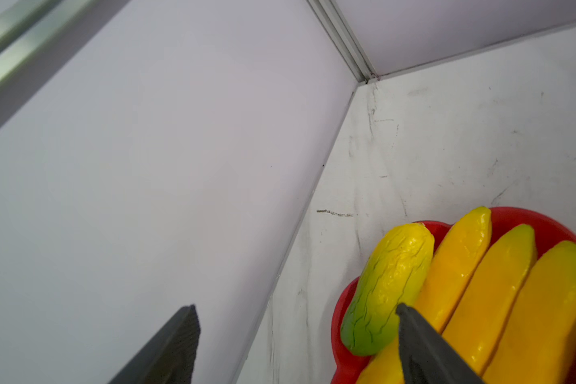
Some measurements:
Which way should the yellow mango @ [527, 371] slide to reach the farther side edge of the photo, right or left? Left
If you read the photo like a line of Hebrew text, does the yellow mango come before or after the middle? Before
